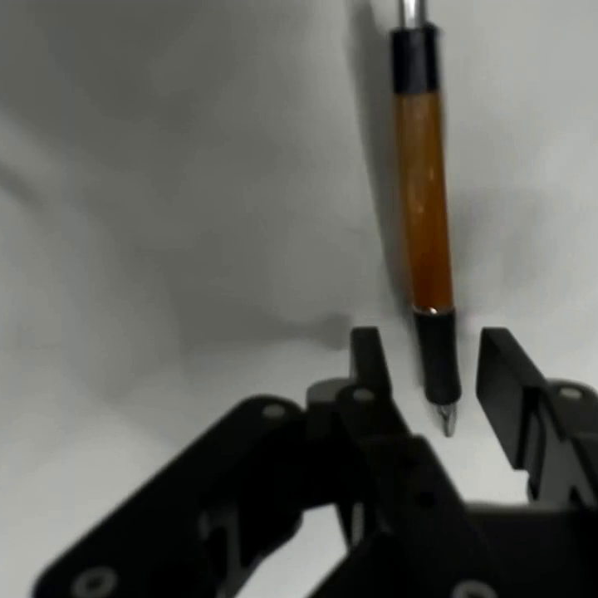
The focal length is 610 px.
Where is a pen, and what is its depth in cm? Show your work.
Position in the image: (423, 199)
Endpoints: (401, 219), (447, 216)
Apparent size = √((447 − 401)² + (219 − 216)²) = 46 px
Real size ≈ 1.2 cm
Distance from the camera = focal length × real size ÷ apparent size = 610 × 1.2 ÷ 46 = 15.9 cm
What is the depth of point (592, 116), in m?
0.174
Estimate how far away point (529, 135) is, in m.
0.174
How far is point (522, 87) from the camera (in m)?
0.168
